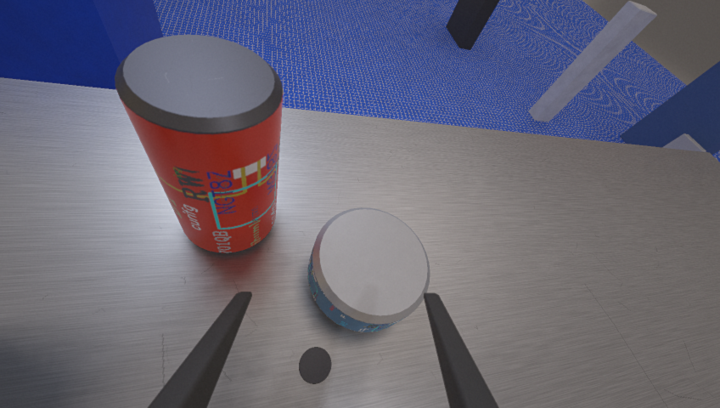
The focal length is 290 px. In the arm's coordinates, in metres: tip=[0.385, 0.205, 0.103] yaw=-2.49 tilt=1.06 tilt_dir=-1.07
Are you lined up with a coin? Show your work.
Coin: at (315, 365)
Spot straight below the gripper: (317, 325)
Gap right in the picture ≈ 0.001 m
Gap up in the picture ≈ -0.025 m
Picture right, in the arm's axes = (cos(yaw), sin(yaw)) = (cos(-2.49), sin(-2.49)) = (-0.795, -0.606)
Picture up, in the arm's axes = (-sin(yaw), cos(yaw)) = (0.606, -0.795)
Move = gap right × picture right + gap up × picture up = 0.001 × (-0.795, -0.606) + (-0.025) × (0.606, -0.795) = (-0.016, 0.019) m
Goal = tip + move = (0.385, 0.205) + (-0.016, 0.019) = (0.369, 0.224) m
Distance to move = √((-0.016)² + 0.019²) = 0.025 m
Lined up (within 0.02 m)? 0.025 ≥ 0.02, so no
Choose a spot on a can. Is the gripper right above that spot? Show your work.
Can: at (368, 269)
Spot straight below the gripper: (317, 325)
Gap right in the picture ≈ 0.025 m
Gap up in the picture ≈ 0.028 m
Picture right, in the arm's axes = (cos(yaw), sin(yaw)) = (cos(-2.49), sin(-2.49)) = (-0.795, -0.606)
Picture up, in the arm's axes = (-sin(yaw), cos(yaw)) = (0.606, -0.795)
Move = gap right × picture right + gap up × picture up = 0.025 × (-0.795, -0.606) + 0.028 × (0.606, -0.795) = (-0.003, -0.037) m
Goal = tip + move = (0.385, 0.205) + (-0.003, -0.037) = (0.382, 0.168) m
Distance to move = √((-0.003)² + (-0.037)²) = 0.037 m
Lined up (within 0.02 m)? 0.037 ≥ 0.02, so no
